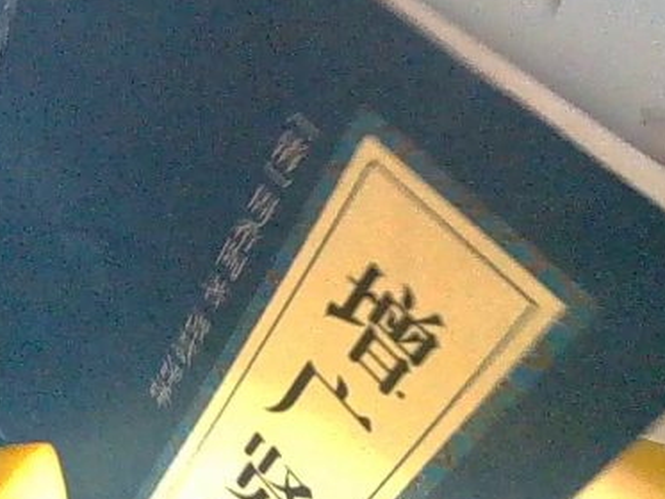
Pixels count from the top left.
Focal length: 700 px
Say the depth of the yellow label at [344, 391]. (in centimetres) 9.7 cm
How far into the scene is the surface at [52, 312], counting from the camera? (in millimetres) 127 mm
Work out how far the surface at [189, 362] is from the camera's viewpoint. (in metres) 0.112 m
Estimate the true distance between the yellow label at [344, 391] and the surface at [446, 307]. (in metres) 0.020 m
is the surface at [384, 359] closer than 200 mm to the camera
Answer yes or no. Yes
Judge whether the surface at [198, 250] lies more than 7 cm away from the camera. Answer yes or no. Yes
